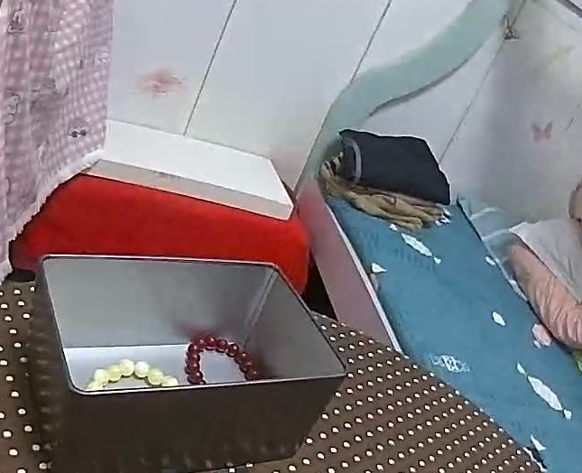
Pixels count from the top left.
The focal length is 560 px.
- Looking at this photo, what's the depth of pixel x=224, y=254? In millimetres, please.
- 1423 mm.
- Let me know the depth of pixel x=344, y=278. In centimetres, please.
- 132.6 cm.
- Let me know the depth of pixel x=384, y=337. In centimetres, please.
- 109.7 cm.
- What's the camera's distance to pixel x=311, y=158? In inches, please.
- 66.6 in.
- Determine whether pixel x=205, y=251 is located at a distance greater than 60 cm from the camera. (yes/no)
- Yes.
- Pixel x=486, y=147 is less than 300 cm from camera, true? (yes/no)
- Yes.
